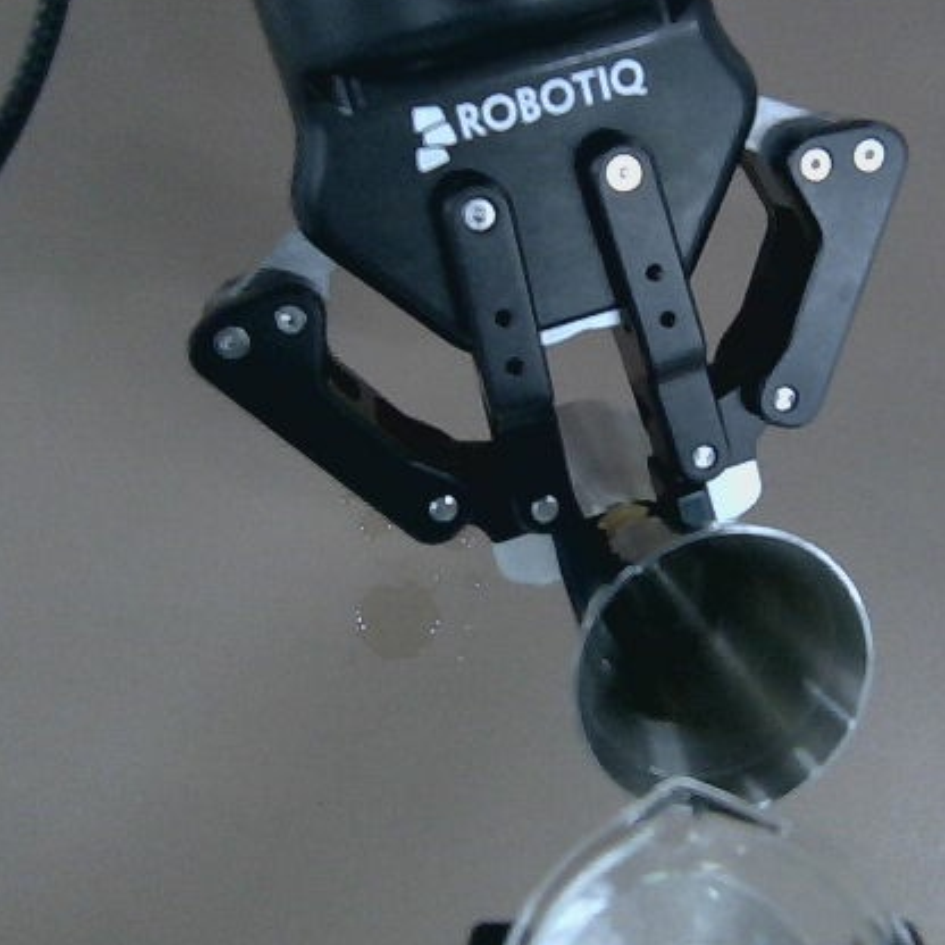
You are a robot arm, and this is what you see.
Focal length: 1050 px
To grasp the object at <725, 657>, what opening width is needed? Give it in centimeters. Tell me briefly.

Somewhere near 4.6 cm.

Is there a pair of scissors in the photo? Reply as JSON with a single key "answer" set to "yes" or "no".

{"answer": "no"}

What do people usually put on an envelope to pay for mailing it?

A postage stamp

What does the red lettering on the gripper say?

The lettering is white, not red, and it says ROBOTIQ.

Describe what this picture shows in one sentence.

A black robotic gripper holds a round, open container next to the rim of a clear, spouted vessel, above a plain brownish-grey surface with a small wet spot on it.

